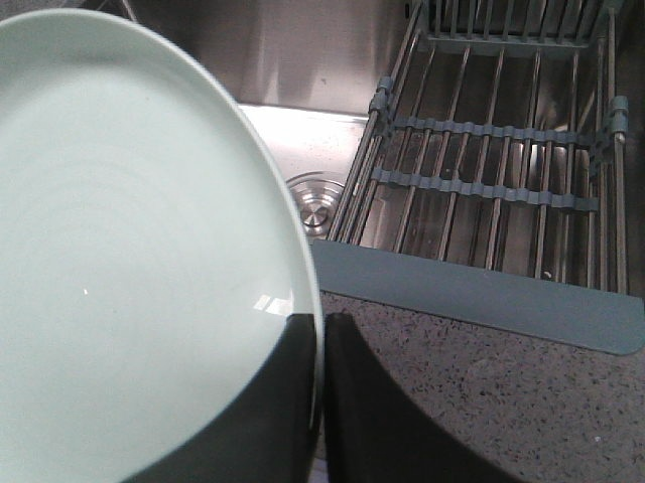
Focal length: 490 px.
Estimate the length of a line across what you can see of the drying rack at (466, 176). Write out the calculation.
Physical size ~ 18.5 cm
Edges: (348, 176), (623, 176)
Apparent size = 623 - 348 = 275 px
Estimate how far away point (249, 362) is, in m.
0.137
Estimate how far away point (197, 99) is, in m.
0.150
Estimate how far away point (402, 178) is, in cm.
42.7
